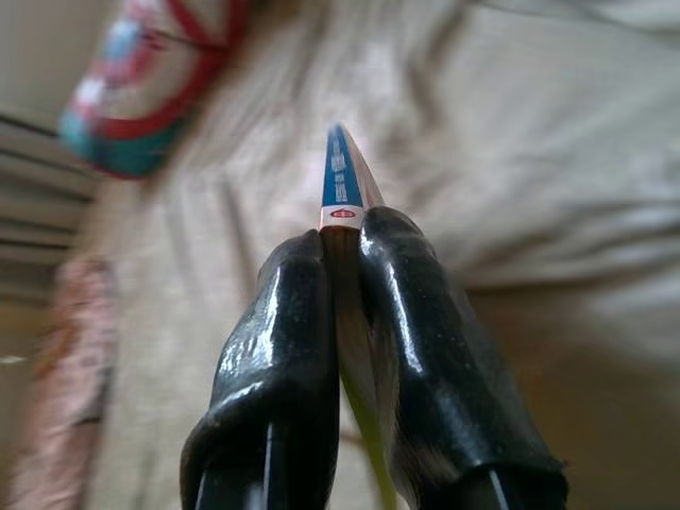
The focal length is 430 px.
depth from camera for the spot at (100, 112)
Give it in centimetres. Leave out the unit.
89.8
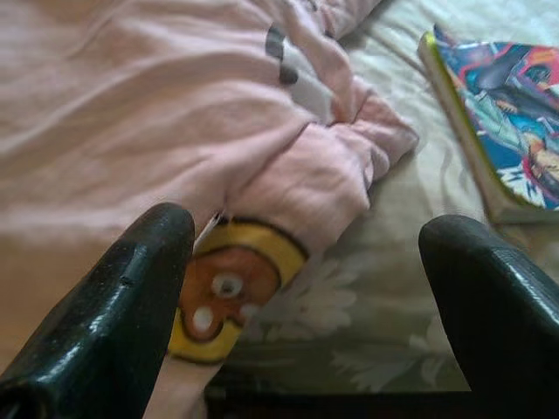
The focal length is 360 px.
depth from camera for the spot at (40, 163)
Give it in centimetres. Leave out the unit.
16.8
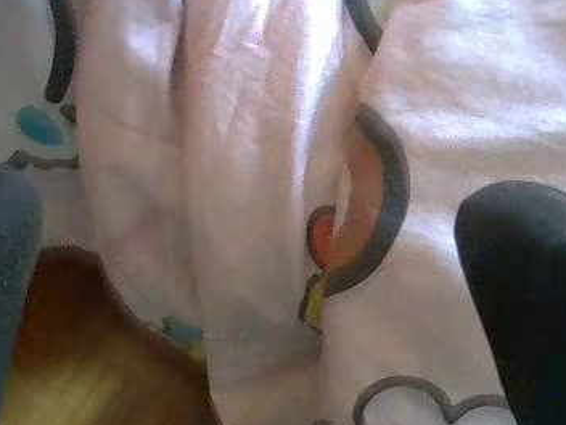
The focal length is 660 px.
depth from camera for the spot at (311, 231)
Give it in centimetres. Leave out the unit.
29.6
